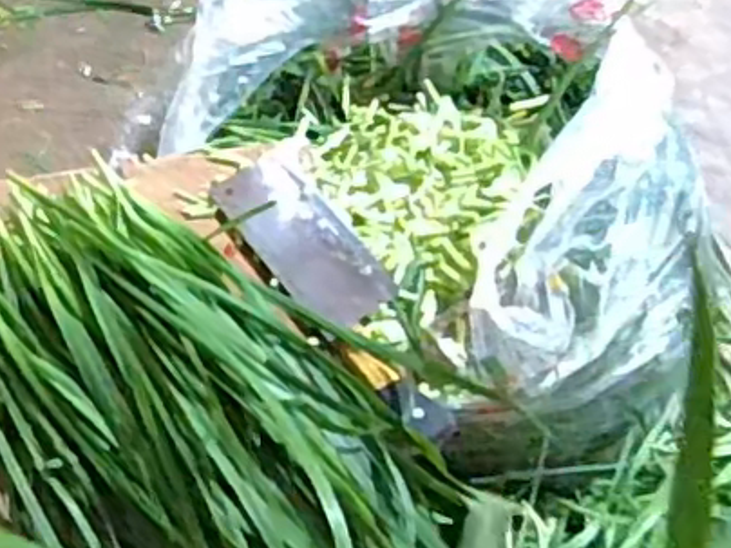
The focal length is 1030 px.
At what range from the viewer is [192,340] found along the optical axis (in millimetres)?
697

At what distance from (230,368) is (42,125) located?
66.5 cm

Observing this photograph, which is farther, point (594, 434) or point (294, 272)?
point (594, 434)

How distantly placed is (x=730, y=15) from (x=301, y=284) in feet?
3.19

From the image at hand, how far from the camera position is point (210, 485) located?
2.122 ft

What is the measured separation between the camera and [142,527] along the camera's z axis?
2.114 ft

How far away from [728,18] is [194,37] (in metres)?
0.86

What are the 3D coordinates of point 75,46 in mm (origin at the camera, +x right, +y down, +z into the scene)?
(-389, -305, 1320)

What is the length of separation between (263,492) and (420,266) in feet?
0.76

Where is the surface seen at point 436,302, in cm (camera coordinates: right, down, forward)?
(5.0, 2.0, 80.1)

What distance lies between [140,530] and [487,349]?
261 millimetres

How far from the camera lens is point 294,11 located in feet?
3.22

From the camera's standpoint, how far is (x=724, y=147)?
1.30 meters

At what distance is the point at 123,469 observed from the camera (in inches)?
25.69

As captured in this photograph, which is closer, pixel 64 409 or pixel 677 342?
pixel 64 409

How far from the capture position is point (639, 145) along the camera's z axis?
849 mm

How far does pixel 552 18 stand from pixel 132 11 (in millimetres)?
662

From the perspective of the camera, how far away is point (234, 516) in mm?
636

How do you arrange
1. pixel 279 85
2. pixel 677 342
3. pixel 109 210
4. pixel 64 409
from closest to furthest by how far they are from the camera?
pixel 64 409
pixel 109 210
pixel 677 342
pixel 279 85

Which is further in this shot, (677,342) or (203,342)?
(677,342)

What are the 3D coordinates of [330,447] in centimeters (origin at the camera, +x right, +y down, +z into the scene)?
(-2.6, 11.0, 68.6)

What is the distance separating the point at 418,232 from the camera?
0.83 meters

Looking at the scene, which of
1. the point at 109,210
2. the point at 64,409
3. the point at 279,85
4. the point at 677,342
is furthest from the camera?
the point at 279,85
